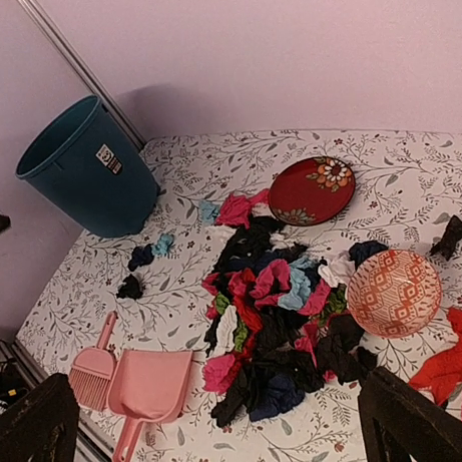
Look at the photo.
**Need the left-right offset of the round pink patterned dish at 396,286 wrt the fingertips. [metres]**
From here, 0.241 meters right.

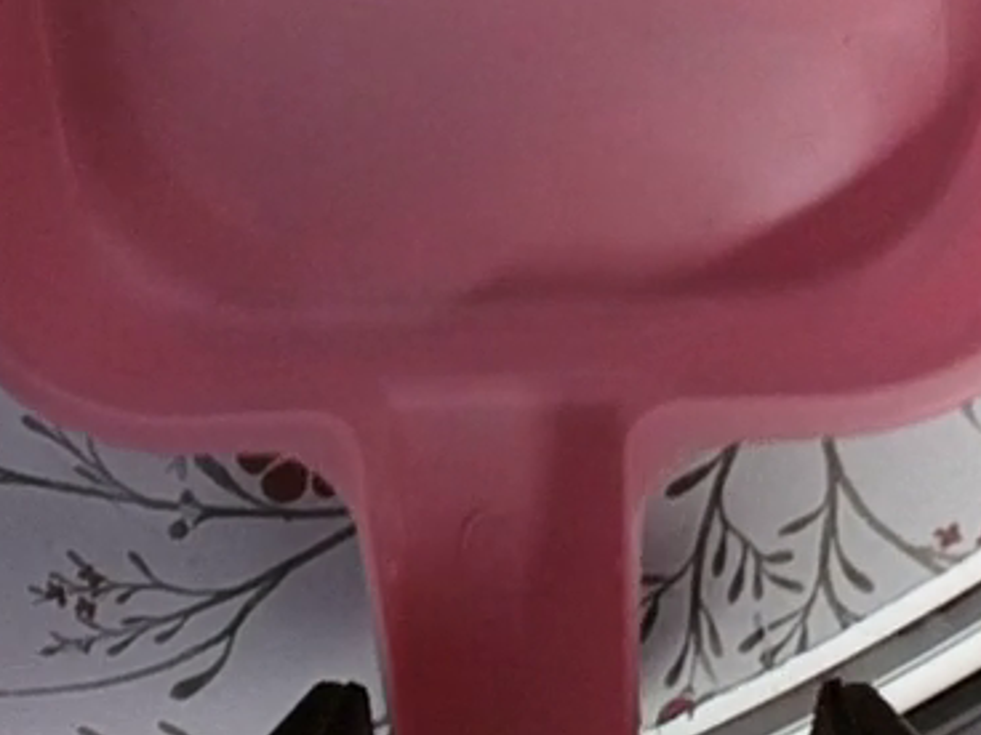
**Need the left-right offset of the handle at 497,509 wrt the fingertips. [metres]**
From here, 0.010 meters left.

